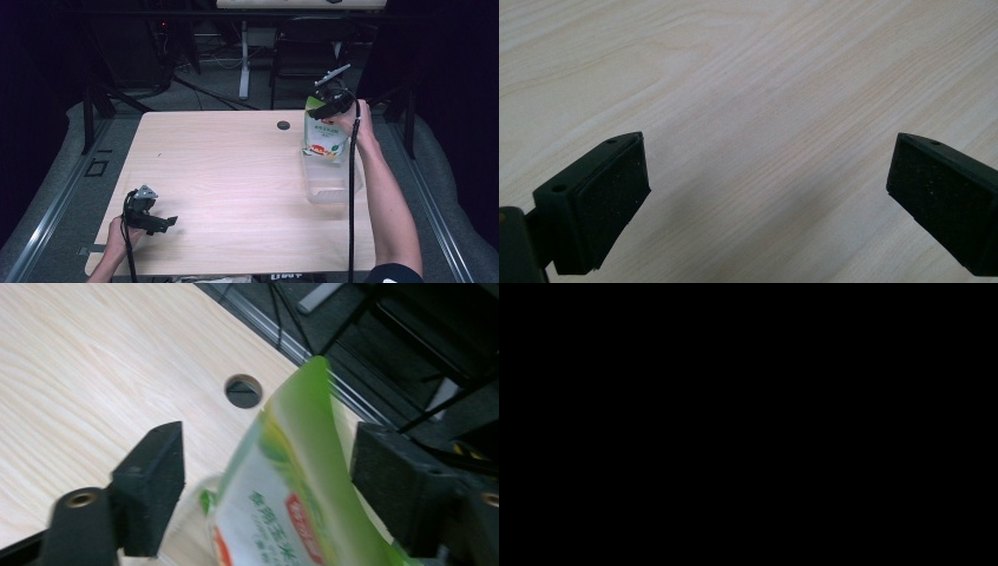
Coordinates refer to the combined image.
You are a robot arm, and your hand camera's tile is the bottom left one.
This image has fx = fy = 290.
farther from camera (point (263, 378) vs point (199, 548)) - point (263, 378)
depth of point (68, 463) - 28 cm
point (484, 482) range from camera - 120 cm
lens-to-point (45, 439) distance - 28 cm
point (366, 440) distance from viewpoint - 9 cm
